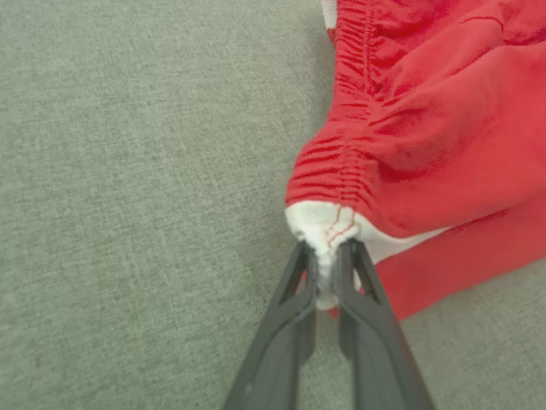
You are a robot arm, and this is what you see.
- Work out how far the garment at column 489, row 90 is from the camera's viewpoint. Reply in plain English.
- About 15.5 cm.
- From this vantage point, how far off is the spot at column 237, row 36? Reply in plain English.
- The depth is 21.8 cm.
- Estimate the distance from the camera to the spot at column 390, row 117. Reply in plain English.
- It's roughly 13.9 cm from the lens.
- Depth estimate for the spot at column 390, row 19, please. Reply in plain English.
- About 19.5 cm from the camera.
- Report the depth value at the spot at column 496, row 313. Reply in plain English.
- 14.5 cm from the camera.
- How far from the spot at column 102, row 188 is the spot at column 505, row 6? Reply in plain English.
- Somewhere around 22.0 cm.
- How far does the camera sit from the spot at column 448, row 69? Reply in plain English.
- 16.4 cm from the camera.
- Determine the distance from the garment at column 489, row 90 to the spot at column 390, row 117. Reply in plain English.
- I get 5.3 cm.
